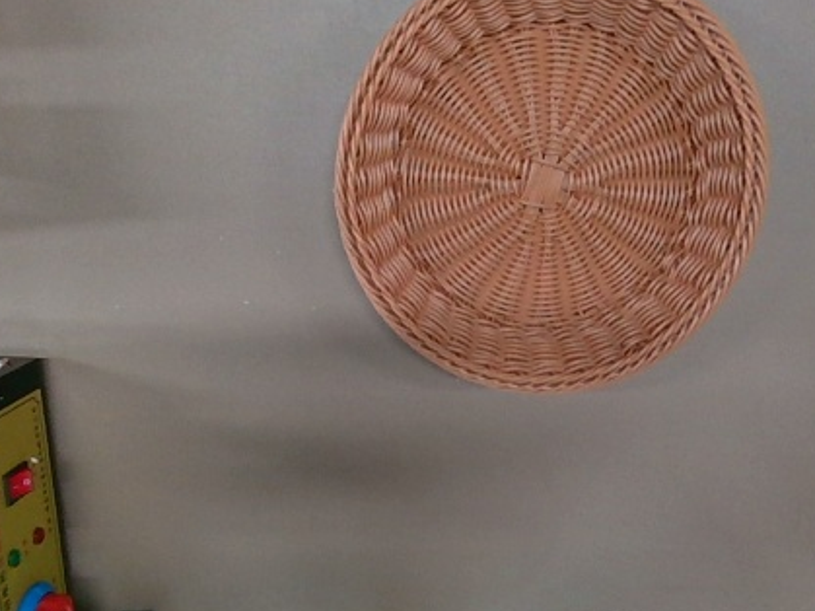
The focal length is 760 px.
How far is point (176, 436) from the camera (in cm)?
63.3
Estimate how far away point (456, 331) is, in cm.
56.9
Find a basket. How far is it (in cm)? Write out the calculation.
Location: (551, 179)
Endpoints: (337, 169), (765, 169)
Apparent span = 765 - 337 = 428 px
Real span ~ 29.0 cm
Depth = focal length * real span / apparent span = 760 * 29.0 / 428 = 51.5 cm
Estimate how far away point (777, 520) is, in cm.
64.3
